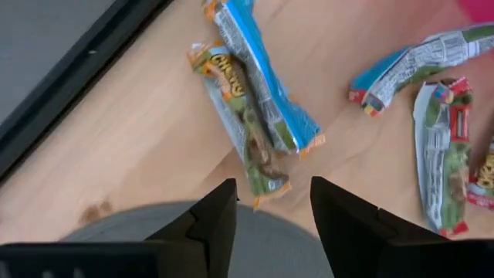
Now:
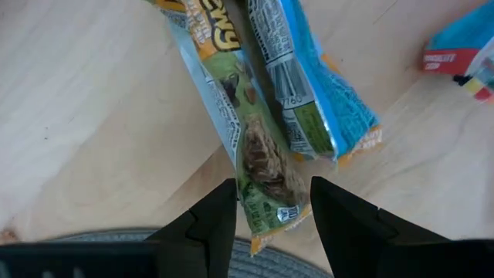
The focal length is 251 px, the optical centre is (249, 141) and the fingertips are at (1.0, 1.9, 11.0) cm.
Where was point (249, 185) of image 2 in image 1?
[251, 168]
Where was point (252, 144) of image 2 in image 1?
[252, 144]
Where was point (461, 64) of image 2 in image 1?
[360, 97]
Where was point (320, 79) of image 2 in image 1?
[286, 109]
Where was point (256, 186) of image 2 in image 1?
[255, 168]
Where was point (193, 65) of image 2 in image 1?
[217, 102]
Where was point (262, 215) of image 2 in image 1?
[259, 185]
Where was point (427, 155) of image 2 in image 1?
[359, 150]
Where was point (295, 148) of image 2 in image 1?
[276, 146]
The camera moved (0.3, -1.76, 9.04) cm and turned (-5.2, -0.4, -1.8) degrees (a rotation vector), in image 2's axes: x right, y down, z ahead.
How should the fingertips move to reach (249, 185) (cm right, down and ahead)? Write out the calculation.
Match in image 1: (251, 168)
Lens distortion: small
Without the rotation = (251, 168) rotated by (5.2, 0.4, 1.8) degrees = (252, 145)
Shift in y = 145 - 185 = -40 px
Pixels from centre = 145 - 141 = 4 px
Depth = (focal length × move down - pixels from centre × move ahead) / shift = (251 × (-1.76) - 4 × 9.04) / (-40) = (-441.76 - 36.16) / (-40) = -477.92 / (-40) = 11.9 cm
Right of the camera = (x - centre x) × depth / focal length = (249 - 249) × 11.9 / 251 = 0.0 cm
Down from the camera = (y - centre y) × depth / focal length = (185 - 141) × 11.9 / 251 = 2.1 cm
From the fingertips = (right, down, depth) - fingertips = (0.0, 2.1, 11.9) - (1.0, 1.9, 11.0) = (-1.0, 0.2, 0.9) cm
Would the fingertips close on that exact spot? maybe
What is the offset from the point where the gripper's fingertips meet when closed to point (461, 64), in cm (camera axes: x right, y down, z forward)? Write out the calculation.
Match in image 1: (360, 97)
Lens distortion: small
Without the rotation = (360, 97) rotated by (5.2, 0.4, 1.8) degrees = (366, 77)
Shift in x = 366 - 461 = -95 px
Pixels from centre = 366 - 249 = 117 px
Depth = (focal length × move right - pixels from centre × move ahead) / shift = (251 × 0.3 - 117 × 9.04) / (-95) = (75.3 - 1057.68) / (-95) = -982.38 / (-95) = 10.3 cm
Right of the camera = (x - centre x) × depth / focal length = (461 - 249) × 10.3 / 251 = 8.7 cm
Down from the camera = (y - centre y) × depth / focal length = (64 - 141) × 10.3 / 251 = -3.2 cm
From the fingertips = (right, down, depth) - fingertips = (8.7, -3.2, 10.3) - (1.0, 1.9, 11.0) = (7.7, -5.1, -0.7) cm
Would the fingertips close on that exact spot? no
